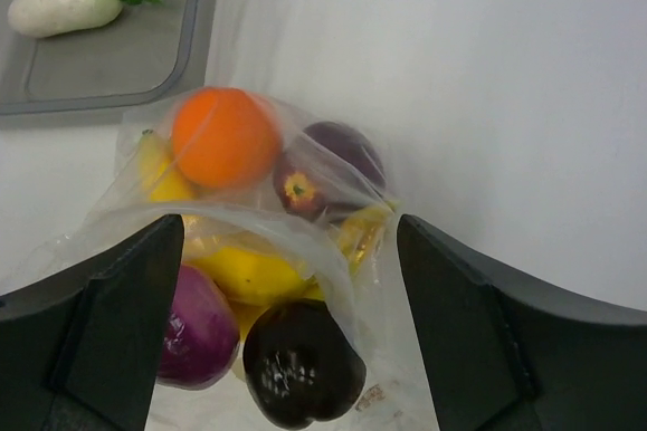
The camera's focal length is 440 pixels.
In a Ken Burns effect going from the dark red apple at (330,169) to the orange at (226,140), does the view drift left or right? left
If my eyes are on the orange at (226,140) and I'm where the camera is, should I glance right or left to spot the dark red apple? right
